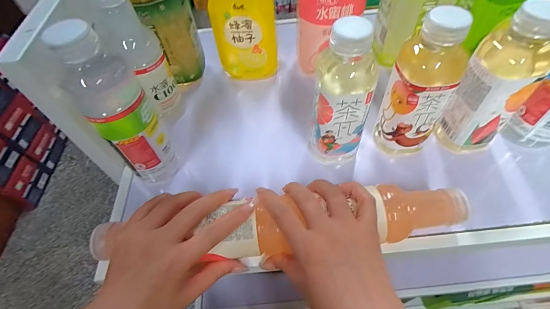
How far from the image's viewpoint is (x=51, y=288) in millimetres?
1423

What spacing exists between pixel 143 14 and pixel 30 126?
5.077 ft

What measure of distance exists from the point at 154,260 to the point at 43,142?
1.79 m

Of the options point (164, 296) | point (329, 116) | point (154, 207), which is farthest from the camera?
point (329, 116)

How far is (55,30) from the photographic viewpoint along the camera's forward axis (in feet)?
0.97

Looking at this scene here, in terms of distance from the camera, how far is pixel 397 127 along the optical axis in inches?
14.08

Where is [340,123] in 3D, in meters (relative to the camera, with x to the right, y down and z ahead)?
(0.076, -0.036, 0.337)

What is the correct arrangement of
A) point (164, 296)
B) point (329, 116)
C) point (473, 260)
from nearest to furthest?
point (164, 296) → point (329, 116) → point (473, 260)

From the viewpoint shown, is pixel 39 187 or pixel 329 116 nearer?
pixel 329 116

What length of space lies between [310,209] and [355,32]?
0.571 ft

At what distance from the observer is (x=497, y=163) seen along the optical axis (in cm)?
42.7

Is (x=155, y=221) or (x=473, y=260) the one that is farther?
(x=473, y=260)

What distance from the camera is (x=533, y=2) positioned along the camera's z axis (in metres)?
0.27

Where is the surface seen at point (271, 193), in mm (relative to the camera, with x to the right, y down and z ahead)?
(-4, 39, 294)

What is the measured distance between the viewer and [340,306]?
23.0 cm

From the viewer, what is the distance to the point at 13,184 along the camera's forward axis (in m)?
1.50

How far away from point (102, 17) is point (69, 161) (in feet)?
5.67

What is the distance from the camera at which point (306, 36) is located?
45.2cm

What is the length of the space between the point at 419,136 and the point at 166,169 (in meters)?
0.33

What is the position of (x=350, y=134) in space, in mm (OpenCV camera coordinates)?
(92, -25, 354)

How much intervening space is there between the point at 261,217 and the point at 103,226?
17.3cm

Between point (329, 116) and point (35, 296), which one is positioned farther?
point (35, 296)

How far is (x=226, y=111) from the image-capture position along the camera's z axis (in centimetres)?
47.9
